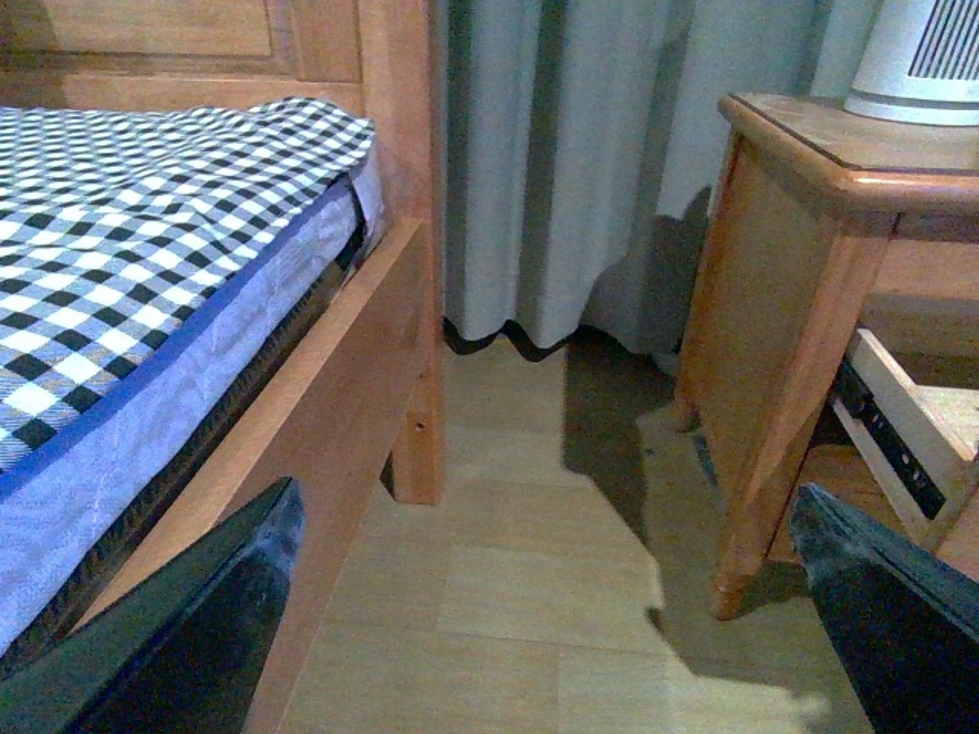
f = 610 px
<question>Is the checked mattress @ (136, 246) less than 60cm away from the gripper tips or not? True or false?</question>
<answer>True.</answer>
